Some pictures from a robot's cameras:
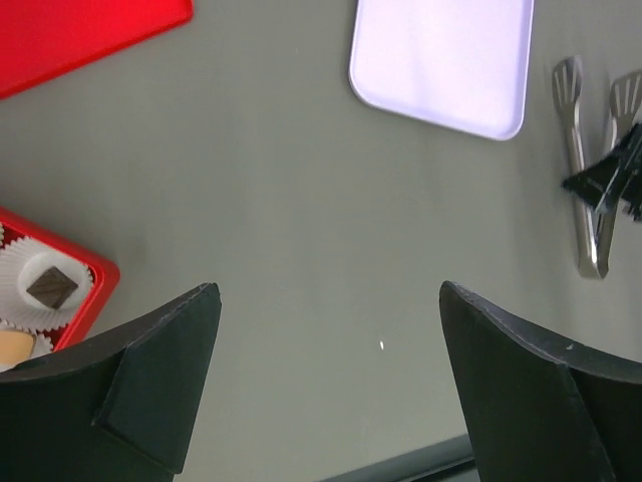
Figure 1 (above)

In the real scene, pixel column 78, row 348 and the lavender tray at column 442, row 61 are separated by 47cm, point to point.
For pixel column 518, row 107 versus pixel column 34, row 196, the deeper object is pixel column 518, row 107.
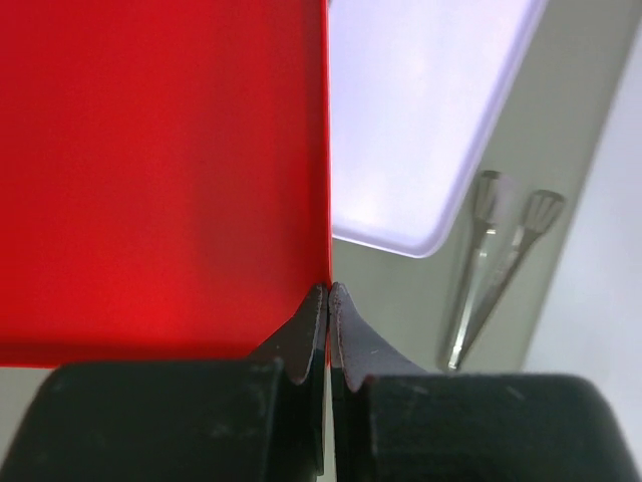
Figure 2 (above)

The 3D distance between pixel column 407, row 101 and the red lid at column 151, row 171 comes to 24cm.
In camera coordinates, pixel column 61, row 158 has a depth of 15cm.
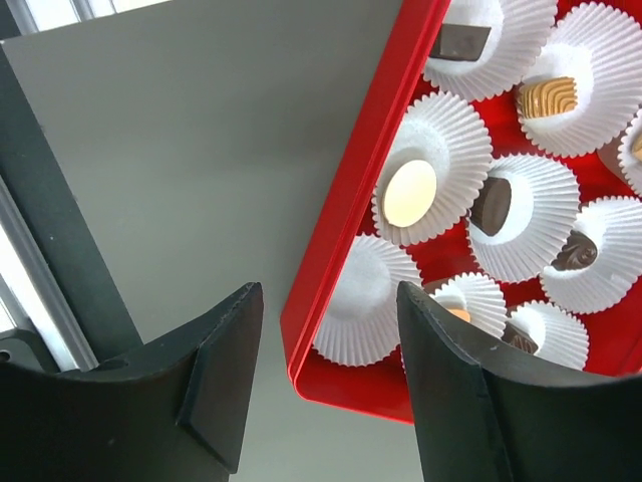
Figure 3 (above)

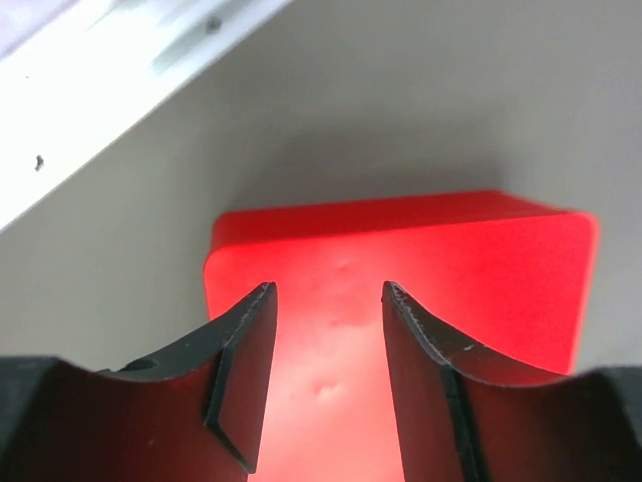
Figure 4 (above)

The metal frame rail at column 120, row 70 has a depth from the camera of 22cm.
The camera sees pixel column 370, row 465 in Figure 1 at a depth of 40cm.
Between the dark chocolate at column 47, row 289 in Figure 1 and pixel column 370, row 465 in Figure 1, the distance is 35cm.
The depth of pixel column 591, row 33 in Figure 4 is 25cm.
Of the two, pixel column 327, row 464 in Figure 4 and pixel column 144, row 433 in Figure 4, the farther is pixel column 327, row 464 in Figure 4.
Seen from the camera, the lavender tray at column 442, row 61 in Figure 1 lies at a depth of 45cm.
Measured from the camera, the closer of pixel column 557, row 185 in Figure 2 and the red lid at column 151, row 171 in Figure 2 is the red lid at column 151, row 171 in Figure 2.
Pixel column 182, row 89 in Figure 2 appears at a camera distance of 14cm.
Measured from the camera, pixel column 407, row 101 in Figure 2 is 33cm away.
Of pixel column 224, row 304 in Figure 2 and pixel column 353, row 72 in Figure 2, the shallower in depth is pixel column 224, row 304 in Figure 2.
